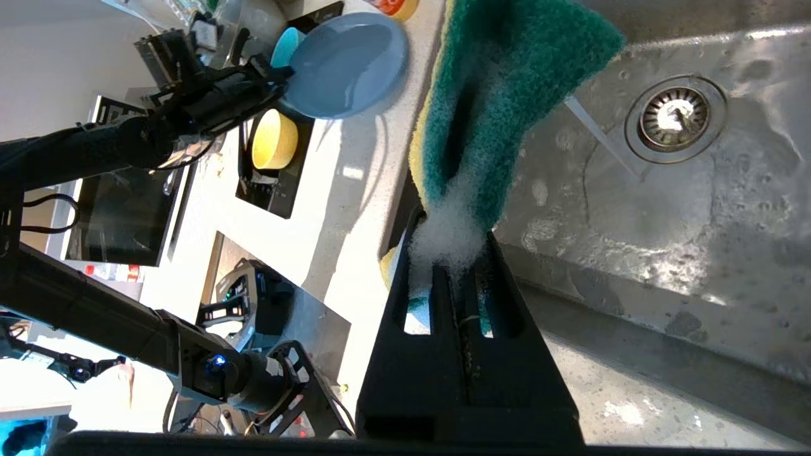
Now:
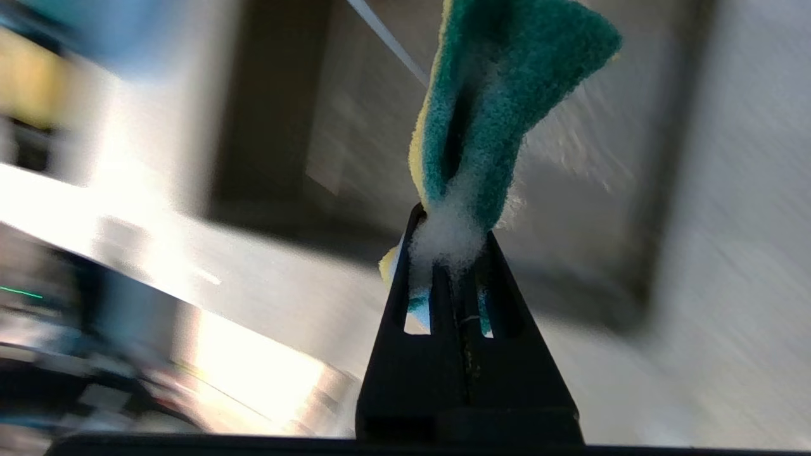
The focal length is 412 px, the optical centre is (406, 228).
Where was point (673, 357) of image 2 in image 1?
out of view
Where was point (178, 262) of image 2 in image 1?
[357, 289]
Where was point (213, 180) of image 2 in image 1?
[394, 221]
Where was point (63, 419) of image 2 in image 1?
[258, 407]
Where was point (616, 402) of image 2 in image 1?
out of view
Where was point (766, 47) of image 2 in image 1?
out of view
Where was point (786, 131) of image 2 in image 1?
out of view
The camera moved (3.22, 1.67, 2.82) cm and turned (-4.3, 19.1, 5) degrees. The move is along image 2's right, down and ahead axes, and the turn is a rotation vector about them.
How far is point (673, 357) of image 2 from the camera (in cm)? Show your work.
In image 1: out of view, so can't triangulate
Estimated depth ~ 28.2 cm
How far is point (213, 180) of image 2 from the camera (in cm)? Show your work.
In image 1: (394, 221)
Lens distortion: small
Without the rotation = (394, 221) rotated by (4.3, -19.1, -5) degrees = (247, 196)
Disparity in x = 247 - 213 = 34 px
Pixels from centre = 247 - 406 = -159 px
Depth = (focal length * move right - pixels from centre * move ahead) / disparity = (412 * 3.22 - (-159) * 2.82) / 34 = (1326.64 - (-448.38)) / 34 = 1775.02 / 34 = 52.2 cm
